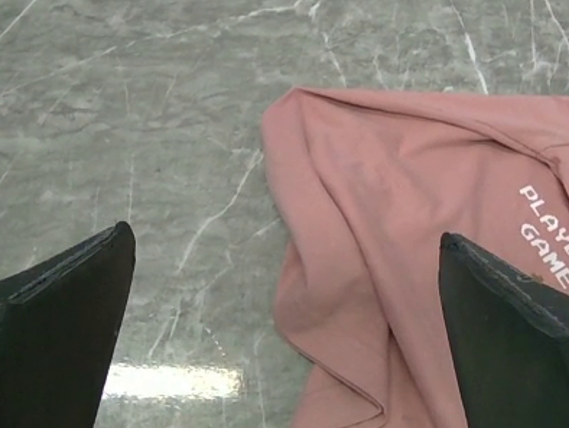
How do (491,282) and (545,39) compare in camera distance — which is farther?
(545,39)

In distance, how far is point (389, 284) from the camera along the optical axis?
36.9 cm

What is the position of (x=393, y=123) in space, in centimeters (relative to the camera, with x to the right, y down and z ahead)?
(8.8, -7.2, 44.6)

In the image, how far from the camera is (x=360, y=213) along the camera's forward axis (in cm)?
38.0

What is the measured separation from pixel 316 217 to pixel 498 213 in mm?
149

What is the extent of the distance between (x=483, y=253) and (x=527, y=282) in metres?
0.017

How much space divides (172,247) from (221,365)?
85 millimetres

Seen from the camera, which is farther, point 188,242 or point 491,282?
point 188,242

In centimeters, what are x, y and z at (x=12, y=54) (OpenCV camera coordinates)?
(-21.4, -12.6, 44.2)

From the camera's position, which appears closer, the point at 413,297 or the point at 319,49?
the point at 413,297

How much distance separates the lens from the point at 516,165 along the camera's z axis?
441 mm

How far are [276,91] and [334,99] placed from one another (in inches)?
1.86

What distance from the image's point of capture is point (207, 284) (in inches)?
15.05

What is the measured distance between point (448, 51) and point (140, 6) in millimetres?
269

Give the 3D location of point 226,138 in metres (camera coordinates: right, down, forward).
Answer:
(-0.044, -0.058, 0.429)

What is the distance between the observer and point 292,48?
469 millimetres

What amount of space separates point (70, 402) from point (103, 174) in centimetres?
31.1

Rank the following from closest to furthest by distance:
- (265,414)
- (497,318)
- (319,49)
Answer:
(497,318), (265,414), (319,49)

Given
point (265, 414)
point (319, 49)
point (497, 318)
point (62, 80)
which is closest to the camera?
point (497, 318)

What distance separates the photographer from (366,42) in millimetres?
480

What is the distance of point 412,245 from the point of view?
40.6cm

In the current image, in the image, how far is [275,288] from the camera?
386 millimetres

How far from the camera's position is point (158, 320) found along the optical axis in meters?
0.370
